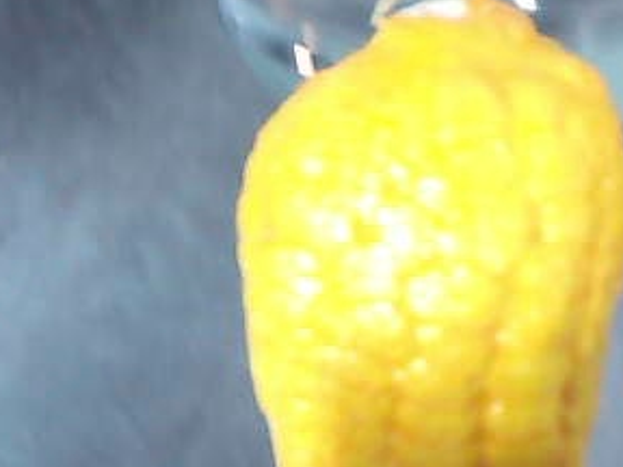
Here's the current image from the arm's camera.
Depth of the spot at (301, 11) from the viewer? Reply in plain English. -> Looks like 253 mm.
Depth of the spot at (466, 217) from the viewer? Reply in plain English. -> Looks like 90 mm.
Depth of the spot at (336, 158) from the viewer? Reply in plain English. -> Looks like 93 mm.
Depth of the spot at (433, 342) from the viewer? Reply in plain English. -> Looks like 92 mm.
Depth of the spot at (87, 14) from the viewer? Reply in plain English. -> Looks like 450 mm.
Depth of the spot at (481, 459) from the viewer? Reply in plain English. -> Looks like 97 mm.
